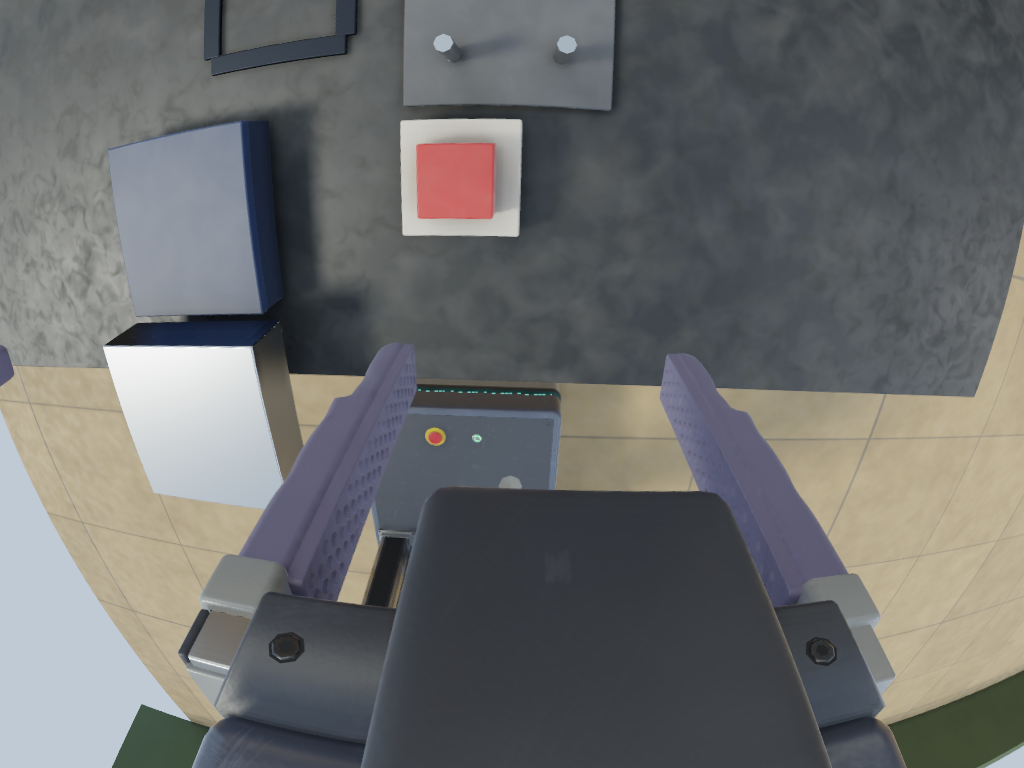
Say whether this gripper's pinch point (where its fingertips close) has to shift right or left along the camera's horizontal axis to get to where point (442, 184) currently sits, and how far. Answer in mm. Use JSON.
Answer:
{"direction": "left", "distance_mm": 68}

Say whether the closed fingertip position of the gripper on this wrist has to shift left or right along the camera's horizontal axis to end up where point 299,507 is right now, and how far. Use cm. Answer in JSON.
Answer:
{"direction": "left", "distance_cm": 4.9}

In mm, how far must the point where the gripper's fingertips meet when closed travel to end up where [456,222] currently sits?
339

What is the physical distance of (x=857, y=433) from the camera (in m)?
1.480

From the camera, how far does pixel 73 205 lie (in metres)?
0.489

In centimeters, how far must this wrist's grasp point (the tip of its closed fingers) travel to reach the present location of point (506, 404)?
102.5

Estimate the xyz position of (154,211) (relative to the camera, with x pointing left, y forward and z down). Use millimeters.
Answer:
(378, 441, -182)

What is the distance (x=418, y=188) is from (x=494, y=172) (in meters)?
0.067

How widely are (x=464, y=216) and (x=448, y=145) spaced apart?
63 mm

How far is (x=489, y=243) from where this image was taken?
1.709 ft

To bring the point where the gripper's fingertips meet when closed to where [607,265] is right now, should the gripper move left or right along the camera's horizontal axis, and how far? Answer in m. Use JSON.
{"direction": "right", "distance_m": 0.090}

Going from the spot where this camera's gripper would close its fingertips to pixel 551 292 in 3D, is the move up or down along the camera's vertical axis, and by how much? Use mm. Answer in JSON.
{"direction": "up", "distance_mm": 92}

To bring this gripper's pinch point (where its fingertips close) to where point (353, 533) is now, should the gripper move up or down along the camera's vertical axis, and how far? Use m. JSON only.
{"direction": "down", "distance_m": 0.036}

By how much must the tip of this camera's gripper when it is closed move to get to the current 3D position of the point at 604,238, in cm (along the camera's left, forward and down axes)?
(-8.6, 34.6, -14.5)

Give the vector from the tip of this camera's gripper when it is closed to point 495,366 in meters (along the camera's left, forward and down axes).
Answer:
(0.028, 0.417, -0.016)

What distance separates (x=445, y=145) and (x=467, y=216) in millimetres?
65

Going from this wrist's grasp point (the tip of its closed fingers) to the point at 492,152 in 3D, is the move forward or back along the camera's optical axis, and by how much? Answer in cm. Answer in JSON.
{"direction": "forward", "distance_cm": 23.5}

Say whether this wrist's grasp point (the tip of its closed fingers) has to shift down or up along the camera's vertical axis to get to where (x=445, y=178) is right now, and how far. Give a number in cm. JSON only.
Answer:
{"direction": "up", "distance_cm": 16.9}

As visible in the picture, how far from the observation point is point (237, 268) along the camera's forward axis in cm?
47.3

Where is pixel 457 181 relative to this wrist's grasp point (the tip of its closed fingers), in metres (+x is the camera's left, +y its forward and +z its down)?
(0.055, 0.247, -0.166)
